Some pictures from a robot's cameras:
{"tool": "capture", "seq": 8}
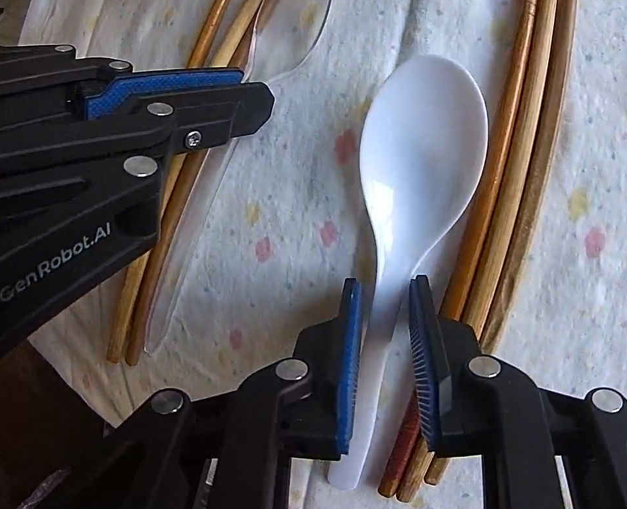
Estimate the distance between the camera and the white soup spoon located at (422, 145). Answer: 11.0 centimetres
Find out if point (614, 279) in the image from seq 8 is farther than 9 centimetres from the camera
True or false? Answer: True
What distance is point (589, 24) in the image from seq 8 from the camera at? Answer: 10.8 centimetres
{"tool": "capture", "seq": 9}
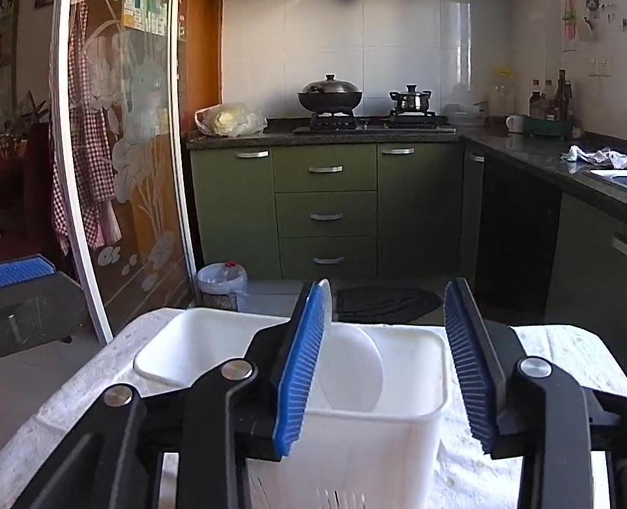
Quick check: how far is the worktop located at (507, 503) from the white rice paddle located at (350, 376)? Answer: 17.8 centimetres
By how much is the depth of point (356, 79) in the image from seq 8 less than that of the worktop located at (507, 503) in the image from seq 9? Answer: 8.2 centimetres
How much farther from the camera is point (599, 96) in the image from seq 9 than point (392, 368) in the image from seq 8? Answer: 116.8 centimetres
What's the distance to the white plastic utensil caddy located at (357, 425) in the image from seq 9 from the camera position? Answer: 14.9 centimetres
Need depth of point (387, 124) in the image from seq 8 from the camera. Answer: 11.0 centimetres
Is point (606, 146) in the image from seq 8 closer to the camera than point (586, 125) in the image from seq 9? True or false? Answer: True
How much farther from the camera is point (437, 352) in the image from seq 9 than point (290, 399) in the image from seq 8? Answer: 10.4 centimetres
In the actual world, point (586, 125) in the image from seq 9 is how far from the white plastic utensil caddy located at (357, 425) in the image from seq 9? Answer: 187.0 centimetres
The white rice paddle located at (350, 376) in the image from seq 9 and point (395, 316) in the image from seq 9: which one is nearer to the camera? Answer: The white rice paddle located at (350, 376) in the image from seq 9
